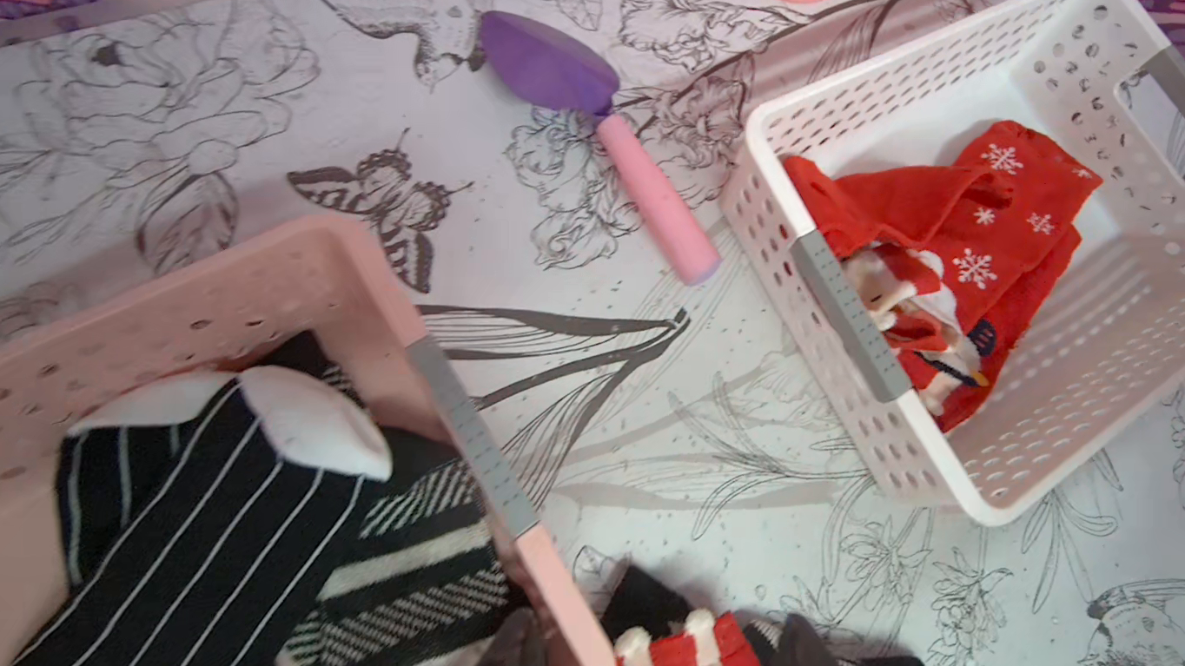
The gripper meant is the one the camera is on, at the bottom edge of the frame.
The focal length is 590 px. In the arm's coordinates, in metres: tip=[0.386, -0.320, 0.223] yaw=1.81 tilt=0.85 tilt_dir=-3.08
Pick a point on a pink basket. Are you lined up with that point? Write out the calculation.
Pink basket: pixel (9, 406)
Going straight down, the gripper lands at: (591, 596)
Gap right in the image ≈ -0.211 m
Gap up in the image ≈ 0.060 m
Image right, in the arm's axes = (cos(yaw), sin(yaw)) = (cos(1.81), sin(1.81)) = (-0.237, 0.972)
Image up, in the arm's axes = (-sin(yaw), cos(yaw)) = (-0.972, -0.237)
Move = gap right × image right + gap up × image up = -0.211 × (-0.237, 0.972) + 0.060 × (-0.972, -0.237) = (-0.008, -0.219) m
New position = tip + move = (0.386, -0.320) + (-0.008, -0.219) = (0.378, -0.539) m
Distance to move = √((-0.008)² + (-0.219)²) = 0.219 m
Lined up (within 0.02 m)? 0.219 ≥ 0.02, so no
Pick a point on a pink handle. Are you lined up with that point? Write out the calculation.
Pink handle: pixel (686, 247)
Going straight down, the gripper lands at: (591, 596)
Gap right in the image ≈ 0.050 m
Gap up in the image ≈ 0.163 m
Image right, in the arm's axes = (cos(yaw), sin(yaw)) = (cos(1.81), sin(1.81)) = (-0.237, 0.972)
Image up, in the arm's axes = (-sin(yaw), cos(yaw)) = (-0.972, -0.237)
Move = gap right × image right + gap up × image up = 0.050 × (-0.237, 0.972) + 0.163 × (-0.972, -0.237) = (-0.170, 0.010) m
New position = tip + move = (0.386, -0.320) + (-0.170, 0.010) = (0.216, -0.310) m
Distance to move = √((-0.170)² + 0.010²) = 0.170 m
Lined up (within 0.02 m)? 0.170 ≥ 0.02, so no
